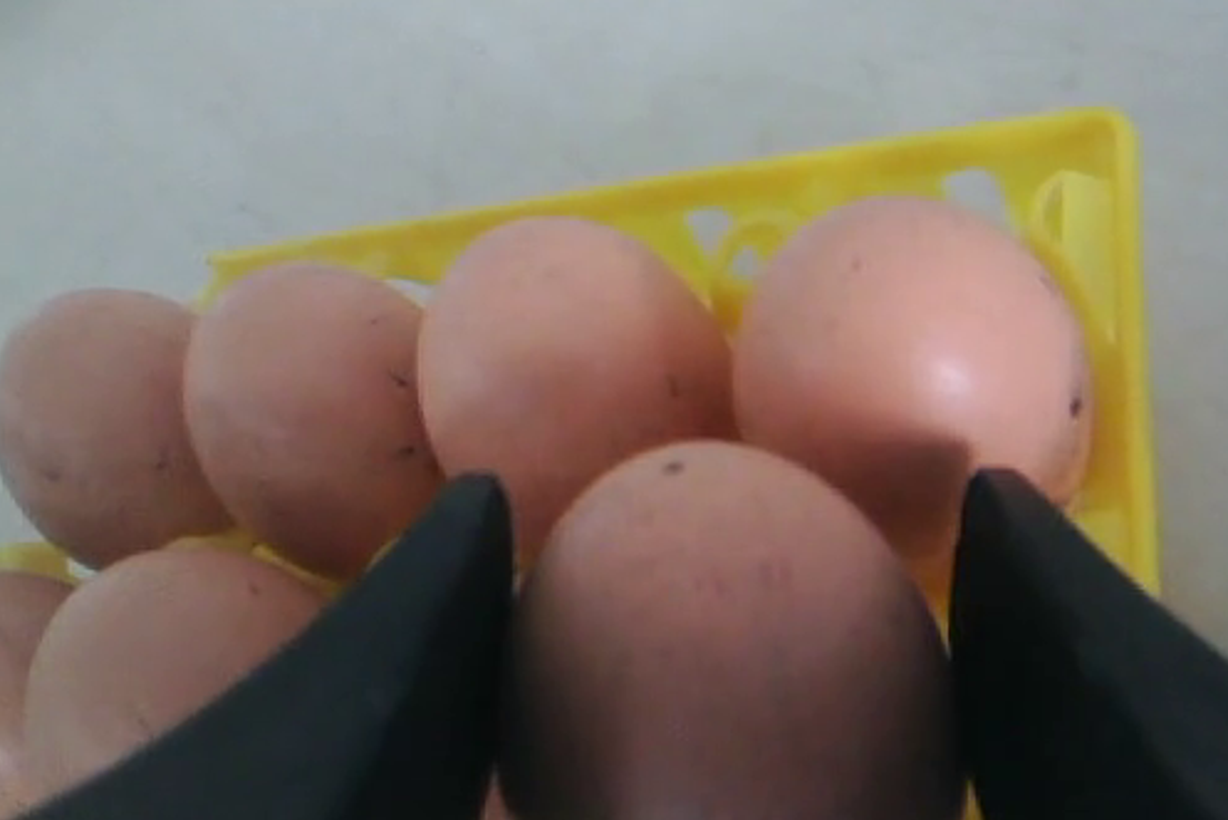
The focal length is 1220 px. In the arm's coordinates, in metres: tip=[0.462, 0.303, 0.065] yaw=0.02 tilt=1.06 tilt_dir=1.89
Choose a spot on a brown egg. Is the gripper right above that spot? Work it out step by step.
Brown egg: pixel (726, 684)
Going straight down, the gripper lands at: (738, 558)
Gap right in the picture ≈ 0.010 m
Gap up in the picture ≈ -0.018 m
Picture right, in the arm's axes = (cos(yaw), sin(yaw)) = (cos(0.02), sin(0.02)) = (1.000, 0.020)
Picture up, in the arm's axes = (-sin(yaw), cos(yaw)) = (-0.020, 1.000)
Move = gap right · picture right + gap up · picture up = 0.010 · (1.000, 0.020) + (-0.018) · (-0.020, 1.000) = (0.010, -0.018) m
Goal = tip + move = (0.462, 0.303) + (0.010, -0.018) = (0.472, 0.285) m
Distance to move = √(0.010² + (-0.018)²) = 0.021 m
Lined up (within 0.02 m)? 0.021 ≥ 0.02, so no
